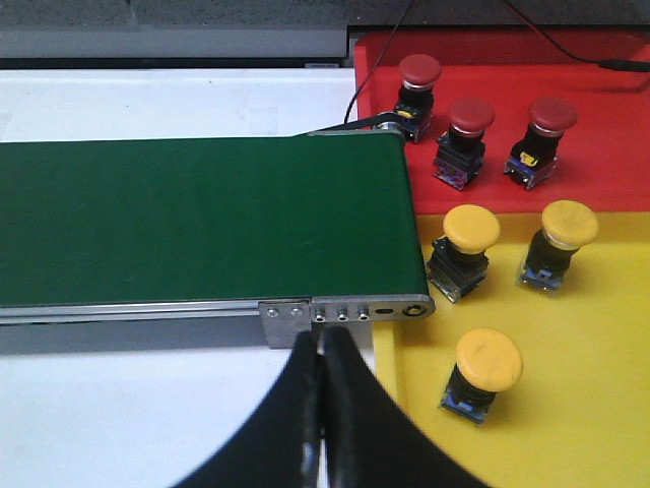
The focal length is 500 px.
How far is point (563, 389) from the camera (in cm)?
34.8
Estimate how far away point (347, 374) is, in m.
0.09
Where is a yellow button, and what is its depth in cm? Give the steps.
Position in the image: (489, 358)
Endpoints: (467, 380), (510, 338)
Size in the image = √((510 - 467)² + (380 - 338)²) = 60 px
Actual size ≈ 3.6 cm
Distance from the camera = focal length · actual size / size in the image = 500 · 3.6 / 60 = 30.0 cm
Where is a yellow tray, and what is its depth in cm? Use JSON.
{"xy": [572, 424], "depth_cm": 33.4}
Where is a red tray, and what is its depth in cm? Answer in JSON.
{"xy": [506, 66], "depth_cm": 56.5}
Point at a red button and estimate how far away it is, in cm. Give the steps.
Position in the image: (554, 114)
Endpoints: (530, 114), (577, 114)
Size in the image = 577 - 530 = 47 px
Actual size ≈ 3.6 cm
Distance from the camera = focal length · actual size / size in the image = 500 · 3.6 / 47 = 38.3 cm
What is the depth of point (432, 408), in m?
0.34
